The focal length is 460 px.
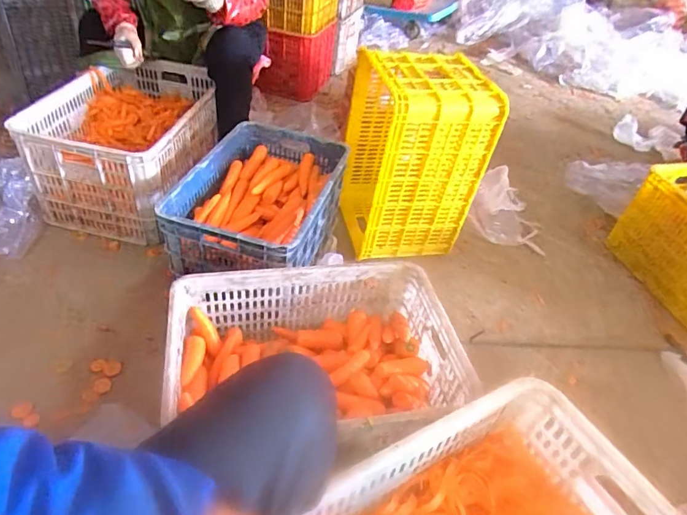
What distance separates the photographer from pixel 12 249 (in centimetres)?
120.1

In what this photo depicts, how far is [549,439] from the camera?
79.9cm

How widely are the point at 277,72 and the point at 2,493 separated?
7.003 ft

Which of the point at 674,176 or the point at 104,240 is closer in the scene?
the point at 104,240

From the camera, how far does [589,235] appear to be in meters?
1.701

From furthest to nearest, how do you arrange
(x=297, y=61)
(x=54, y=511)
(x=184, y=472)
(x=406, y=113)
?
1. (x=297, y=61)
2. (x=406, y=113)
3. (x=184, y=472)
4. (x=54, y=511)

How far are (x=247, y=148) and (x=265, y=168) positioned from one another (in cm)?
8.3

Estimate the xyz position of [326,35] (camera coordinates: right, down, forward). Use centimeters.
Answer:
(-8.5, -102.9, 211.5)

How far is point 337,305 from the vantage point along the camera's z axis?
3.440 ft

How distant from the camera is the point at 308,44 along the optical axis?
211.5 centimetres

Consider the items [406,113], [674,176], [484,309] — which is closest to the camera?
[406,113]

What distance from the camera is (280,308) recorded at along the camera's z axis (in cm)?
100.9

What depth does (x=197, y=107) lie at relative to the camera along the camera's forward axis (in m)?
1.392

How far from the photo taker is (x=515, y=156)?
74.18 inches

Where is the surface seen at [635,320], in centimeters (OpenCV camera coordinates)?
(86.5, 18.7, 142.4)

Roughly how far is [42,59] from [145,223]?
3.841 ft

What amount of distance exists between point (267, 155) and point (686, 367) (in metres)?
1.314

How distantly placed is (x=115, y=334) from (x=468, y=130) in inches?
40.38

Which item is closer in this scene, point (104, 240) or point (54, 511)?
point (54, 511)

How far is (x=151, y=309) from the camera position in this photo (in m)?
1.167

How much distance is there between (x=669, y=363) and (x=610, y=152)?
4.652 feet

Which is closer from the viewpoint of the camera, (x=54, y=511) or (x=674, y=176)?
(x=54, y=511)

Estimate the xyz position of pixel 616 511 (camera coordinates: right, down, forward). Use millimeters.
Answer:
(414, 388, 728)
